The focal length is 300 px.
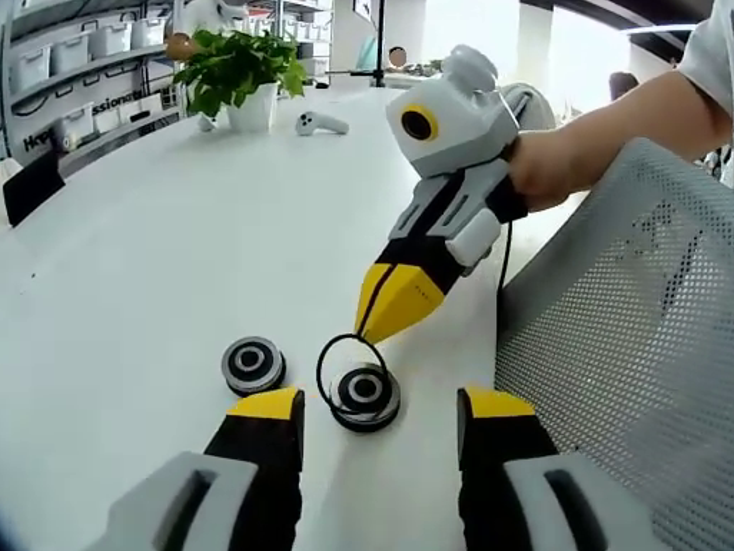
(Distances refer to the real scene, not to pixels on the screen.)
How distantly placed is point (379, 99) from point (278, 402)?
1303 millimetres

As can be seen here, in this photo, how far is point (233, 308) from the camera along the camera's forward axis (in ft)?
0.79

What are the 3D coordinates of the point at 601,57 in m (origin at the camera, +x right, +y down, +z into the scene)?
(3.743, -3.491, 2.802)

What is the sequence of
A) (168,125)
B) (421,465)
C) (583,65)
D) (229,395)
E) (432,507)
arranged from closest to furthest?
(432,507), (421,465), (229,395), (168,125), (583,65)

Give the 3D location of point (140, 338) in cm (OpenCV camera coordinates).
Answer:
(-19.7, 5.8, 20.5)

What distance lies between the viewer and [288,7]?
264.9 cm

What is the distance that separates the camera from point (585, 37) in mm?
2757

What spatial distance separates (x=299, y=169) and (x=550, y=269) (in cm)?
40.8

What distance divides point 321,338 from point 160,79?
3.00m

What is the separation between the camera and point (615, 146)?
0.16m

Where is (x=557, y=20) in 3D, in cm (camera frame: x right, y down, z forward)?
(303.1, -415.1, 286.0)

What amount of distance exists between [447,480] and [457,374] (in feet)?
0.26

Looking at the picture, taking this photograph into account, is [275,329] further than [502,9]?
No

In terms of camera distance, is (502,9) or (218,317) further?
(502,9)

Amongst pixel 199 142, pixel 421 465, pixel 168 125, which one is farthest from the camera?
pixel 168 125

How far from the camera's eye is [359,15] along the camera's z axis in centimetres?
138.7

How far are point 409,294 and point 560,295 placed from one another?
0.461 feet

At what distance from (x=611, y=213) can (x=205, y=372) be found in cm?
31.8

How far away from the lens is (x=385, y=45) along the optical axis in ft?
13.46

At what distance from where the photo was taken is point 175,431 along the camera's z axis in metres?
0.15

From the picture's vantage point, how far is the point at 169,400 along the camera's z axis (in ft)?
0.55

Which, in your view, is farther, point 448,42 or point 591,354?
point 448,42

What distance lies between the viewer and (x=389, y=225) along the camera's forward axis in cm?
34.4
